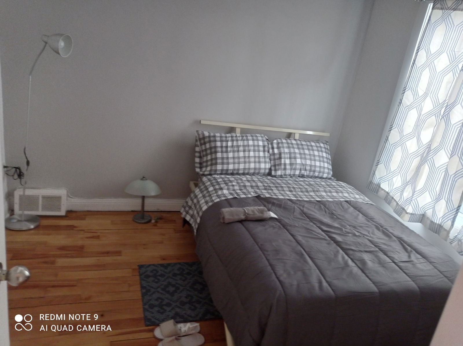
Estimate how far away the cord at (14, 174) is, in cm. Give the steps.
Edges: (3, 166), (25, 181)
Real size ≈ 20.8 cm
Apparent size = √((25 − 3)² + (181 − 166)²) = 27 px
Focal length ≈ 370 px
Distance = focal length × real size ÷ apparent size = 370 × 20.8 ÷ 27 = 285.0 cm
